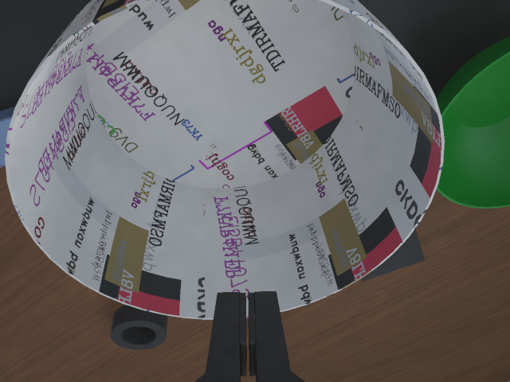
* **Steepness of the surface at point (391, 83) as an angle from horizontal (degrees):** 84
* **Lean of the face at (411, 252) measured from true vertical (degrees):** 90
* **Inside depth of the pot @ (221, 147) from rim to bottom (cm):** 10
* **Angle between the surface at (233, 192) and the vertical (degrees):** 11
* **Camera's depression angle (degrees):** 48
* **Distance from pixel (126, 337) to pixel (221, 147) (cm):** 23
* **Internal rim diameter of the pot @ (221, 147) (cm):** 18
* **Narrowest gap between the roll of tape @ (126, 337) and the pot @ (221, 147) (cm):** 15
